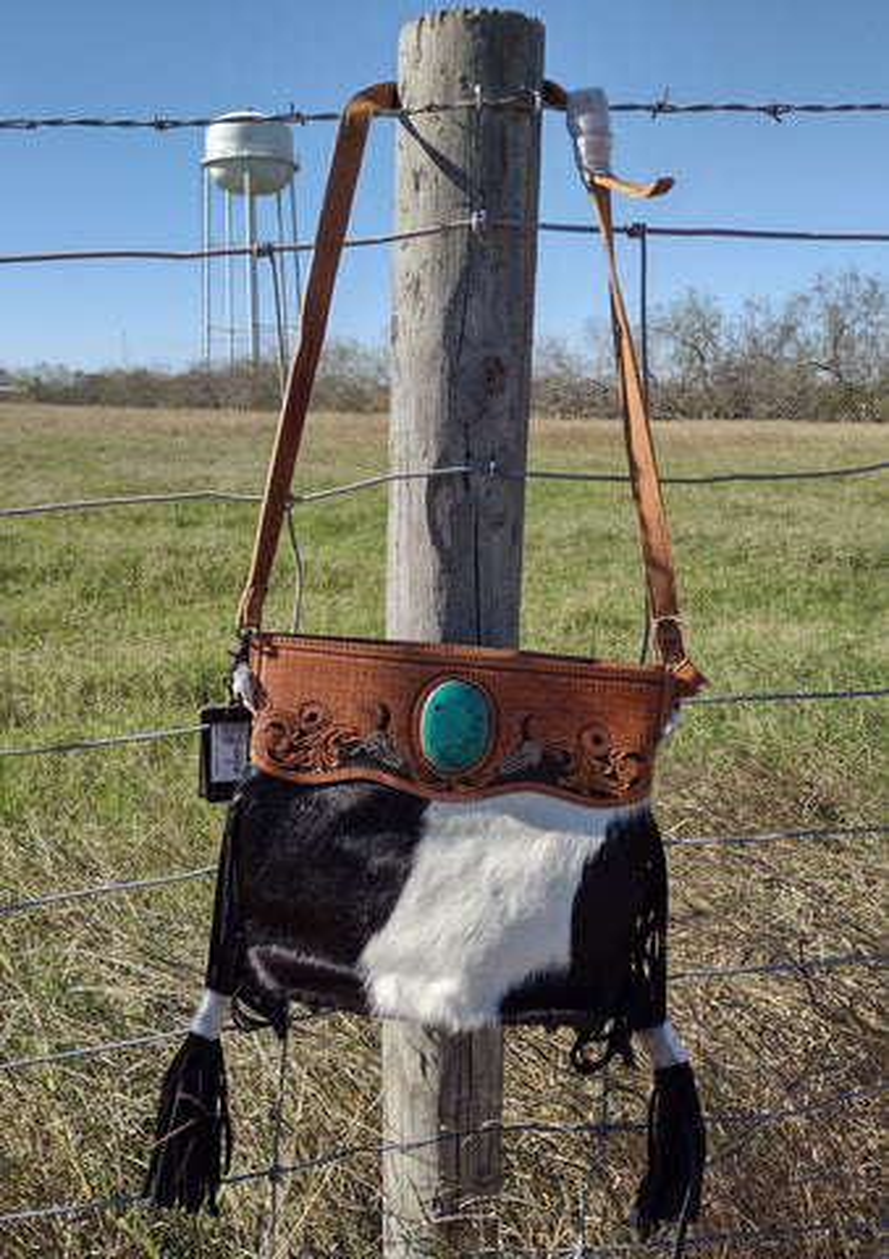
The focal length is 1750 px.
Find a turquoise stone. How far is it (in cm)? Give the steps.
Pixel: (454, 727)
Opposite edges: (452, 772), (457, 683)
Size in the image = √((457 - 452)² + (772 - 683)²) = 89 px
True size ≈ 5.4 cm
Depth = focal length × true size / size in the image = 1750 × 5.4 / 89 = 106.2 cm
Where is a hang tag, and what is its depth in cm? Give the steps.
Pixel: (224, 748)
Opposite edges: (216, 801), (229, 704)
Size in the image = √((229 - 216)² + (801 - 704)²) = 98 px
True size ≈ 6.4 cm
Depth = focal length × true size / size in the image = 1750 × 6.4 / 98 = 114.3 cm
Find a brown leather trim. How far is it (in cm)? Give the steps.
Pixel: (517, 699)
Opposite edges: (255, 704), (659, 735)
Size in the image = √((659 - 255)² + (735 - 704)²) = 405 px
True size ≈ 24.7 cm
Depth = focal length × true size / size in the image = 1750 × 24.7 / 405 = 106.7 cm
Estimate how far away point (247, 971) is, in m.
1.119
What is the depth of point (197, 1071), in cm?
111.6
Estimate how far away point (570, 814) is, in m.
1.069
